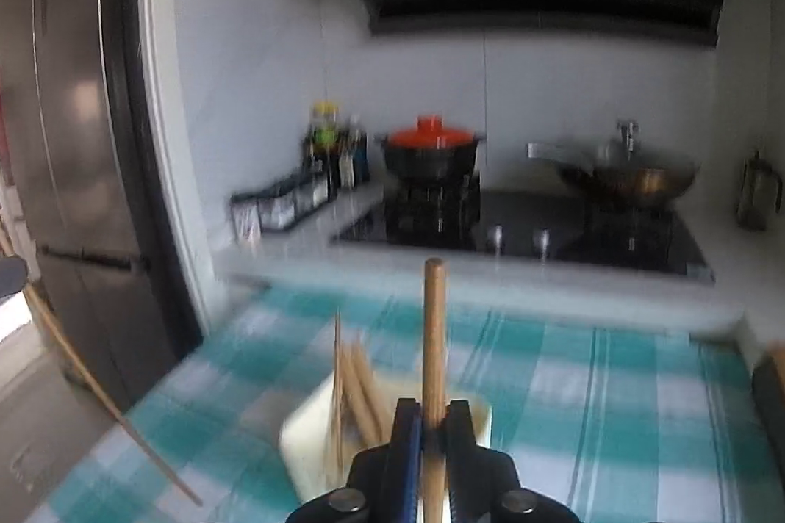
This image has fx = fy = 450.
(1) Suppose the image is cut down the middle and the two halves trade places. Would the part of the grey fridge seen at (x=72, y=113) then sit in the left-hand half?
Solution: no
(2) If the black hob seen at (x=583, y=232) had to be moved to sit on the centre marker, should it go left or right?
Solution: left
